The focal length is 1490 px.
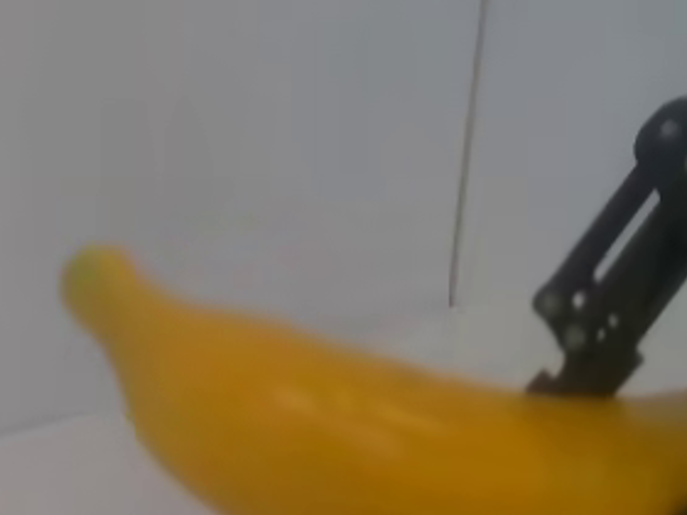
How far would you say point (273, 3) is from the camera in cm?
56.1

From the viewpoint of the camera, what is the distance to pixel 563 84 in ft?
2.364

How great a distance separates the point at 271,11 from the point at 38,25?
0.339ft

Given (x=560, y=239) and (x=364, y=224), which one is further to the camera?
(x=560, y=239)

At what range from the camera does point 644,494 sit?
0.262m

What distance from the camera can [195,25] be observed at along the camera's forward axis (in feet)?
1.762

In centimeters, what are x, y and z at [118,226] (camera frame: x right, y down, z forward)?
(-8.0, -1.1, 53.8)

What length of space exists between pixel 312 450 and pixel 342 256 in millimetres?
385

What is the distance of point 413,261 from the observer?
2.204 feet

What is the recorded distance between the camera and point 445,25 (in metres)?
0.640

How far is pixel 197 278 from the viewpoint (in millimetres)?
574

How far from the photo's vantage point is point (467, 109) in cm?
66.8

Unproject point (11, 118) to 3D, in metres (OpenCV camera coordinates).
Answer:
(-0.106, -0.044, 0.491)

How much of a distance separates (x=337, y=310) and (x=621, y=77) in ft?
0.716

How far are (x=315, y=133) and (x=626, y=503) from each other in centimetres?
35.7

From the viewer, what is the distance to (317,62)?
588mm

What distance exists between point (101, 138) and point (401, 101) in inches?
6.16

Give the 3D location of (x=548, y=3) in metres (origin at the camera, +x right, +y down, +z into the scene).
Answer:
(0.095, -0.118, 0.690)

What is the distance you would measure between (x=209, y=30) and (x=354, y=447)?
1.042 feet
